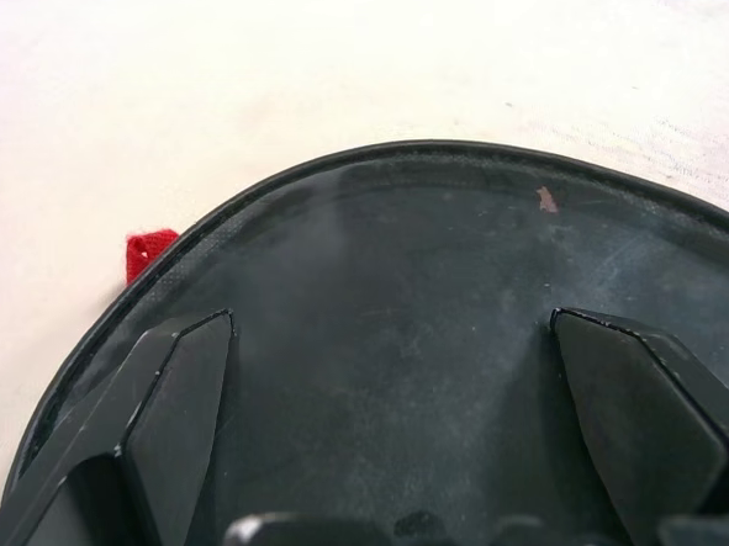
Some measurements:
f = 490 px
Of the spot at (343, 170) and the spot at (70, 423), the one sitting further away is the spot at (343, 170).
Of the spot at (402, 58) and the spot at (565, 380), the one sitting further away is the spot at (402, 58).
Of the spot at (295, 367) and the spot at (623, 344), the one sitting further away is the spot at (295, 367).
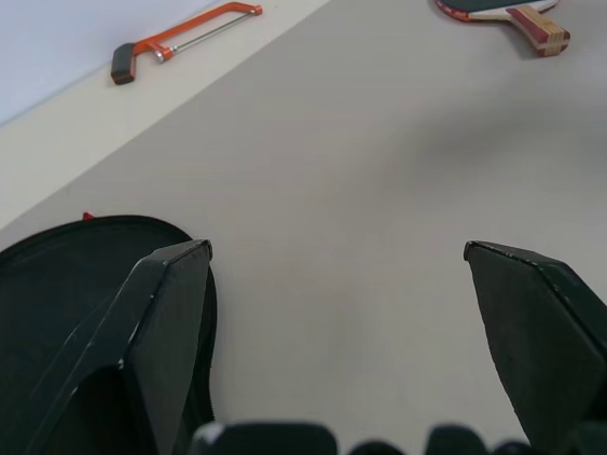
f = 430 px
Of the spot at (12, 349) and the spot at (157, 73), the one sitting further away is the spot at (157, 73).
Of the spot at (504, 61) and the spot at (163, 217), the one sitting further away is the spot at (504, 61).
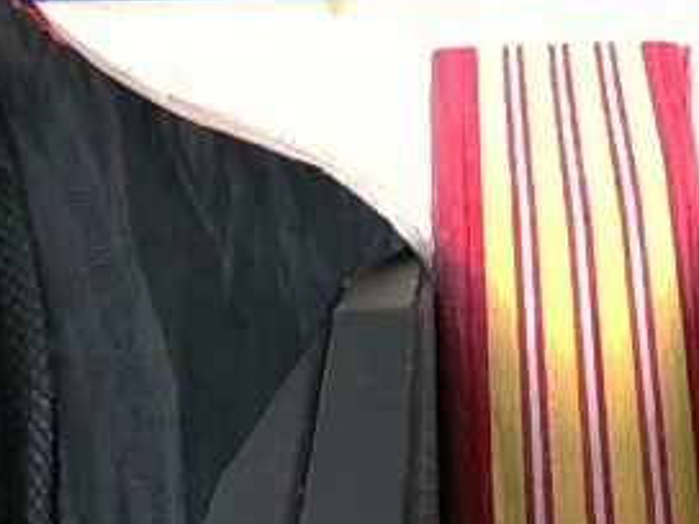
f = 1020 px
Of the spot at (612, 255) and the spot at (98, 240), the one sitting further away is the spot at (98, 240).
